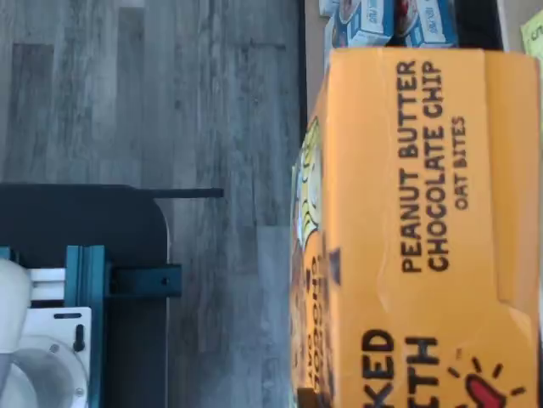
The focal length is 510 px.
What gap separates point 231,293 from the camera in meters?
1.03

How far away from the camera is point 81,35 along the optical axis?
110.8 cm

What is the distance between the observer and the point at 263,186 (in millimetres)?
1091

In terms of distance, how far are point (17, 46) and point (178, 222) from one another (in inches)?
19.85

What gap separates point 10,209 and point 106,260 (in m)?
0.16

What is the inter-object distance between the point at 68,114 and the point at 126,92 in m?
0.13

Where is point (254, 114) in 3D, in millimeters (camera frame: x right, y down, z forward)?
(-52, -218, 1126)

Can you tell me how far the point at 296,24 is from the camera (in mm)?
1199

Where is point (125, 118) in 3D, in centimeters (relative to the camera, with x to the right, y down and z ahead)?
(-32.2, -19.8, 107.6)

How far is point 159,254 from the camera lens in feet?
2.27

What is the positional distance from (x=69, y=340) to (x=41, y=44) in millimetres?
761

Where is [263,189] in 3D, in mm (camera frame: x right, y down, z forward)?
(-33, -50, 1089)

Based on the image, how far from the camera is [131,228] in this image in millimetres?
693

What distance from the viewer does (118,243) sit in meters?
0.69

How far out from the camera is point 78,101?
3.514 feet

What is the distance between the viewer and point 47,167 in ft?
3.37

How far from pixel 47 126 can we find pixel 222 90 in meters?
0.37

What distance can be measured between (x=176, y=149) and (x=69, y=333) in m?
0.57
